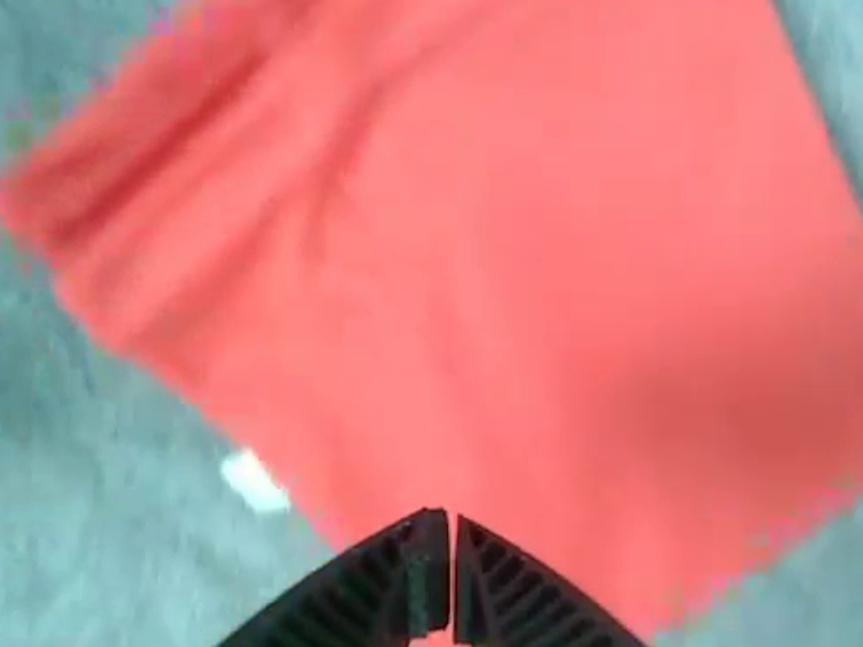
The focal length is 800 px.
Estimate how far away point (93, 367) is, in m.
0.199
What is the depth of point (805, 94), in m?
0.178
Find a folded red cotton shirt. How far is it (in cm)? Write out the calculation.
Location: (504, 280)
Edges: (251, 449), (790, 50)
Size in the image = √((790 - 251)² + (449 - 50)²) = 671 px
Actual size ≈ 15.9 cm
Distance from the camera = focal length × actual size / size in the image = 800 × 15.9 / 671 = 19.0 cm
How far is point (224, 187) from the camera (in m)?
0.183
